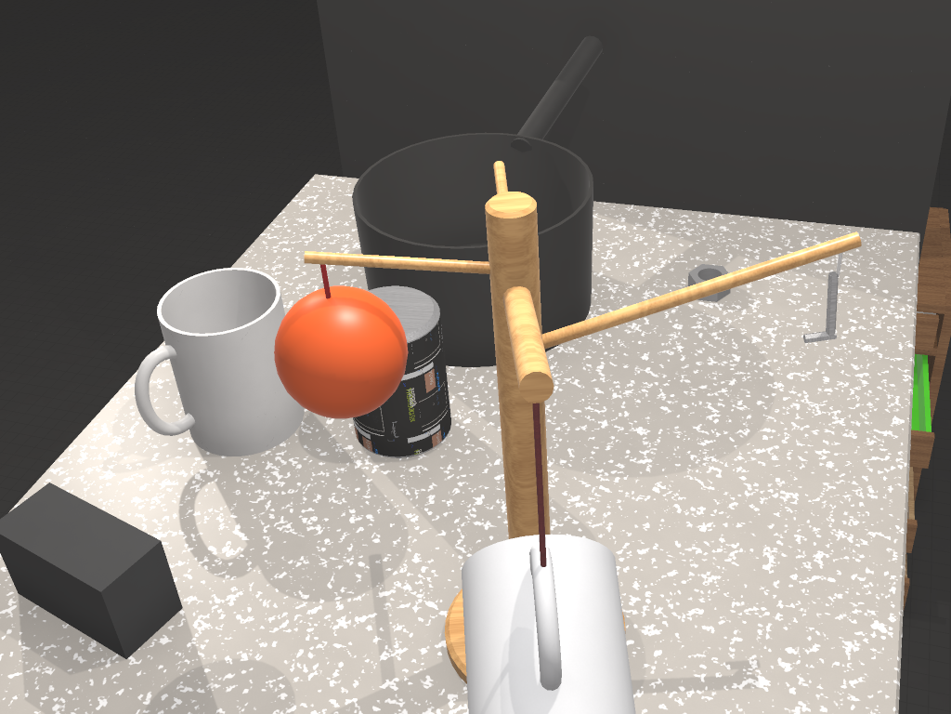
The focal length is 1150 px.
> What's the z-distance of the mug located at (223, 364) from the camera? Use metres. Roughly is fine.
About 0.82 m.
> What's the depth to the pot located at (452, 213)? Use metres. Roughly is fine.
About 1.07 m.
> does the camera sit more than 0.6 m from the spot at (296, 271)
Yes.
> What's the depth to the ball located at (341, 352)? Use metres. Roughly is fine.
About 0.55 m.
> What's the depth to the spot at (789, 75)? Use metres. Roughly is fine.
About 1.10 m.
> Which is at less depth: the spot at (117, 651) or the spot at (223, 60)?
The spot at (117, 651).
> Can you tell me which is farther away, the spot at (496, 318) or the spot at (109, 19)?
The spot at (109, 19).
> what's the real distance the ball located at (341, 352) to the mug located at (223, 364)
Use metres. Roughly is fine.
About 0.30 m.
